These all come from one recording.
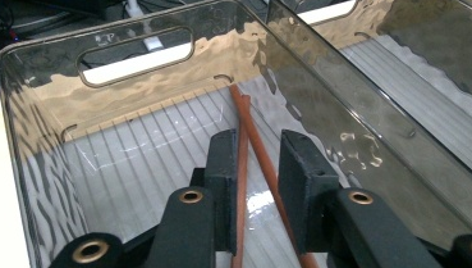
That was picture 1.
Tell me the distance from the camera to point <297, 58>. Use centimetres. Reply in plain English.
The picture puts point <297, 58> at a depth of 17.1cm.
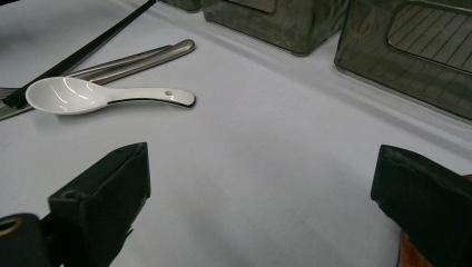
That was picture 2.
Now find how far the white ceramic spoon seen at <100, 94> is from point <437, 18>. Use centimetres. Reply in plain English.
Straight-line distance, point <437, 18> to the white ceramic spoon seen at <100, 94>: 32.7cm.
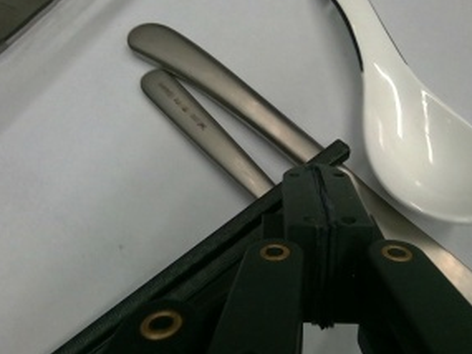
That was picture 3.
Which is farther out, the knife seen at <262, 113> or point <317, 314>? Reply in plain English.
Between point <317, 314> and the knife seen at <262, 113>, the one that lies farther from the camera is the knife seen at <262, 113>.
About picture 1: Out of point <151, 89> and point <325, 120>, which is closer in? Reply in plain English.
Comparing how far point <151, 89> and point <325, 120> are from the camera, the nearer is point <325, 120>.
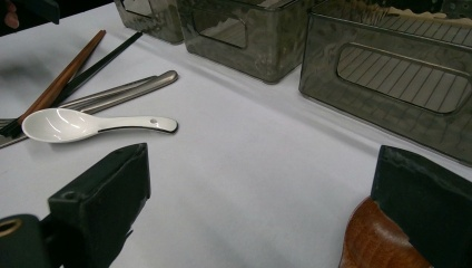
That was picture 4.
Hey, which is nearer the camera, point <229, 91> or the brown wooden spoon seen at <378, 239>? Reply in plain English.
Comparing point <229, 91> with the brown wooden spoon seen at <378, 239>, the nearer to the camera is the brown wooden spoon seen at <378, 239>.
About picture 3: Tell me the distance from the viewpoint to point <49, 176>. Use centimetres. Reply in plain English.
Measured from the camera, point <49, 176> is 13.6cm away.
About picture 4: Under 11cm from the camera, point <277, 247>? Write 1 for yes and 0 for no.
0
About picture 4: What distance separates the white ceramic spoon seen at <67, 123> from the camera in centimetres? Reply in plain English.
The distance from the camera to the white ceramic spoon seen at <67, 123> is 22.1cm.
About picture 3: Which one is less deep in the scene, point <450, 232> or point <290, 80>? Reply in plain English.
Looking at point <450, 232> and point <290, 80>, the camera sits closer to point <450, 232>.
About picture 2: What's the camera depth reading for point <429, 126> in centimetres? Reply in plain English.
From the look of it, point <429, 126> is 15.8cm from the camera.
